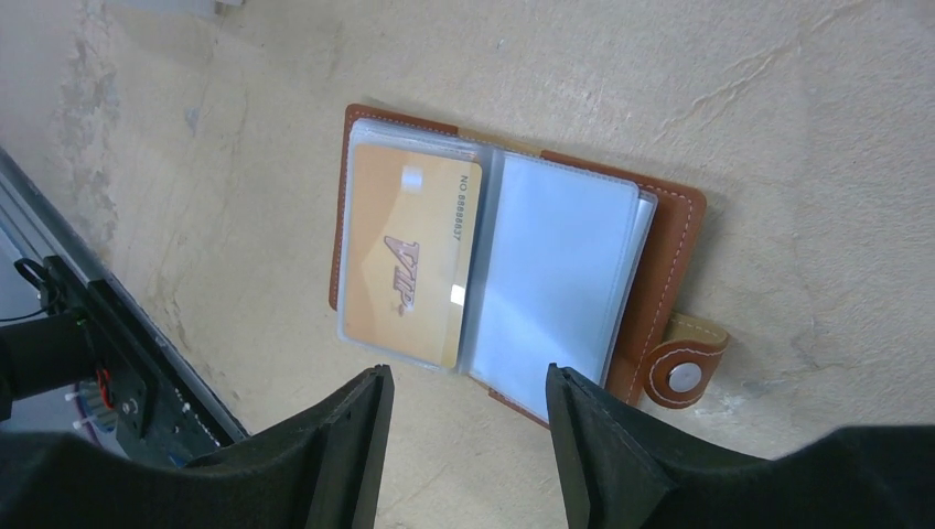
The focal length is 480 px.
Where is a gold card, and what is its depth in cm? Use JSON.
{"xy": [414, 192], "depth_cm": 18.5}
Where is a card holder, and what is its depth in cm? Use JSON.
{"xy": [664, 341], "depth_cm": 15.9}
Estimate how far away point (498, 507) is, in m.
0.226
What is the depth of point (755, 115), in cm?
14.2
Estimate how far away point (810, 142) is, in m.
0.136
